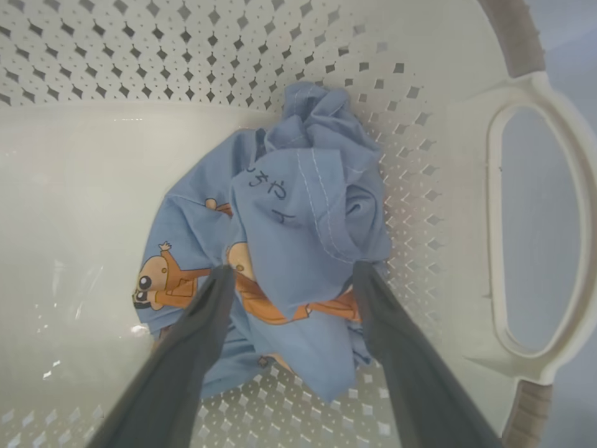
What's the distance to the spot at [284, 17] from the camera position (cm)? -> Approximately 12.2cm.
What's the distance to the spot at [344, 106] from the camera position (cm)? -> Approximately 14.9cm.
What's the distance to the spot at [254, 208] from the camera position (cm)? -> Approximately 12.1cm.
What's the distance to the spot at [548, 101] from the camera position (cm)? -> Approximately 9.6cm.
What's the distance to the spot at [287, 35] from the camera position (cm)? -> Approximately 13.1cm.
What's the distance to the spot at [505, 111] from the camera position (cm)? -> Approximately 10.7cm.
